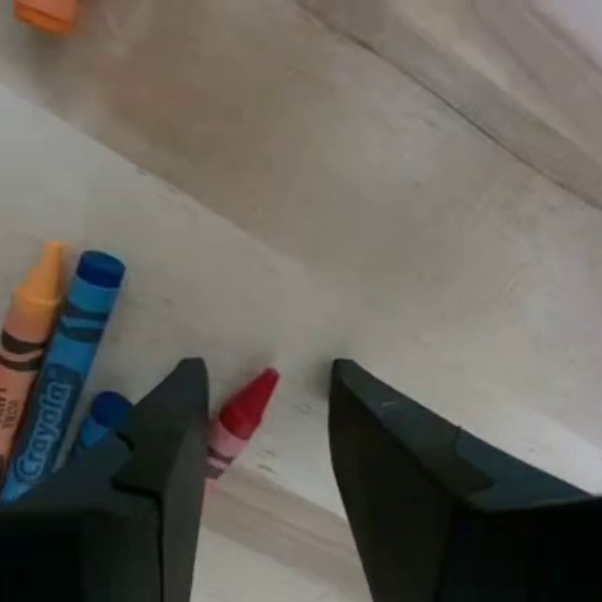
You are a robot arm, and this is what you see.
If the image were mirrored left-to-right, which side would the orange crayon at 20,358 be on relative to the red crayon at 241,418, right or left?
right
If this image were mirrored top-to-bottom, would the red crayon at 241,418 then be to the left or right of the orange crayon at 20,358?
right
